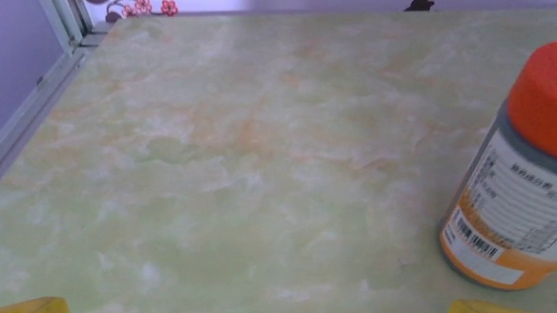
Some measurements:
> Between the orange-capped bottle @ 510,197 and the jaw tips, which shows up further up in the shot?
the orange-capped bottle @ 510,197
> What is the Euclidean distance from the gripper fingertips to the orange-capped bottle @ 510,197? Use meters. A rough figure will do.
0.11
